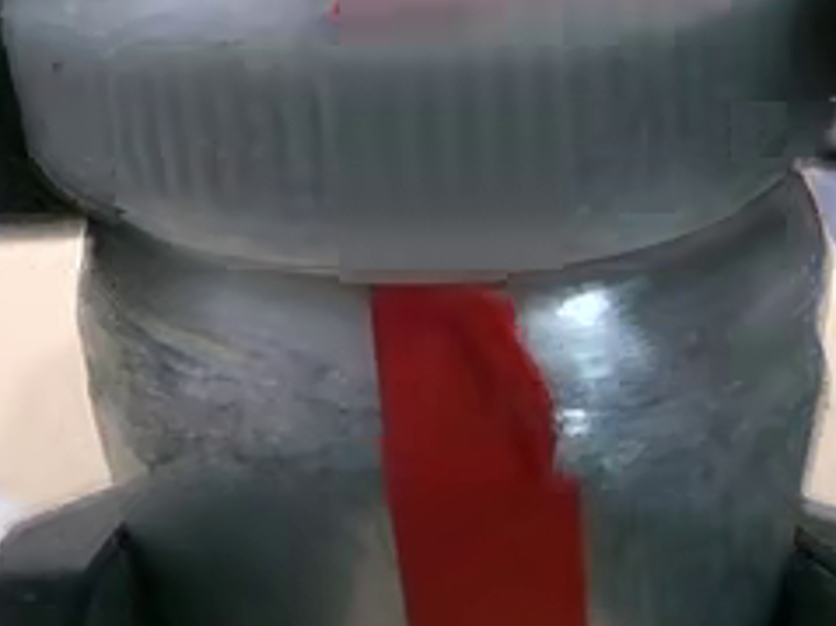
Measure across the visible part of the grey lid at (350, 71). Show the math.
Physical span: about 4.1 cm
Opposite edges: (27, 108), (833, 18)
Span in the image = sqrt((833 - 27)^2 + (108 - 18)^2) = 811 px
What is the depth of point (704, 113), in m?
0.06
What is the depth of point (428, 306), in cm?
6.6
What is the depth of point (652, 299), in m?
0.07
